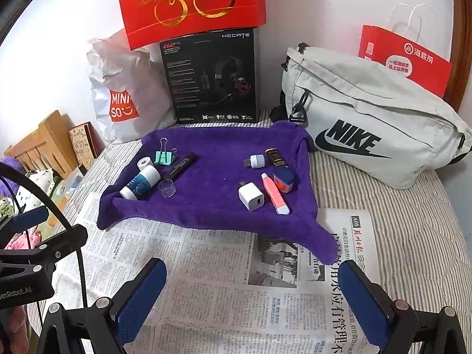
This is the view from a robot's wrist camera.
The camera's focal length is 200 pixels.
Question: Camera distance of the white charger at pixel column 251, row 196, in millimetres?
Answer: 279 mm

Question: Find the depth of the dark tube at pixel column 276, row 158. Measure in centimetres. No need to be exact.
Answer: 35 cm

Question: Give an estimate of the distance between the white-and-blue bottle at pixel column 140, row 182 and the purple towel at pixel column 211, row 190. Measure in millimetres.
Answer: 126 mm

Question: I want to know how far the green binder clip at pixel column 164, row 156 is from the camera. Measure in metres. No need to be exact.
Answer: 0.37 m

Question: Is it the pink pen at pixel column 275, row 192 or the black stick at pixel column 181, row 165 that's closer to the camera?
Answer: The pink pen

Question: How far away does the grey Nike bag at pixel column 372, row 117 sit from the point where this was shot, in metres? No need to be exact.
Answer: 0.27 m

